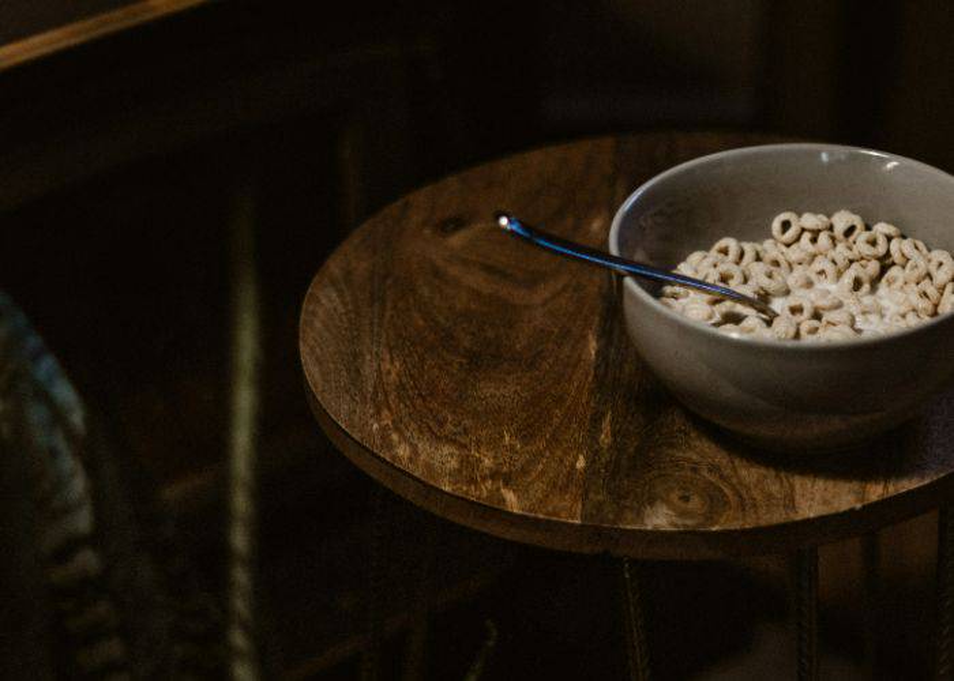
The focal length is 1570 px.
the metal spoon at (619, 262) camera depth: 646 mm
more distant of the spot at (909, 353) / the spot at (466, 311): the spot at (466, 311)
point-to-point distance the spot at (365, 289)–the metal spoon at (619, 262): 153 mm
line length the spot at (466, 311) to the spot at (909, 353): 228 mm
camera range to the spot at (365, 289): 750 mm
